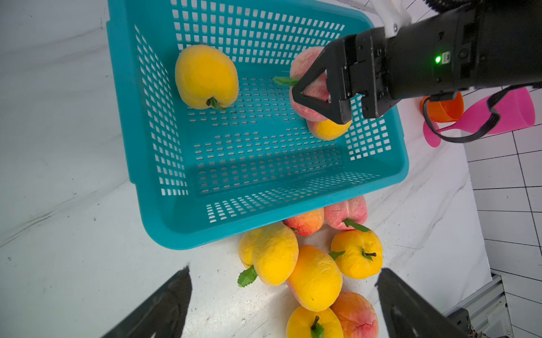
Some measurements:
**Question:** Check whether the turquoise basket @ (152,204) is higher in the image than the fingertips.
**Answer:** yes

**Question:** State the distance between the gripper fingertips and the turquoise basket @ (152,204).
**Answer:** 12.7cm

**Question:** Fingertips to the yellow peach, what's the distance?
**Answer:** 24.6cm

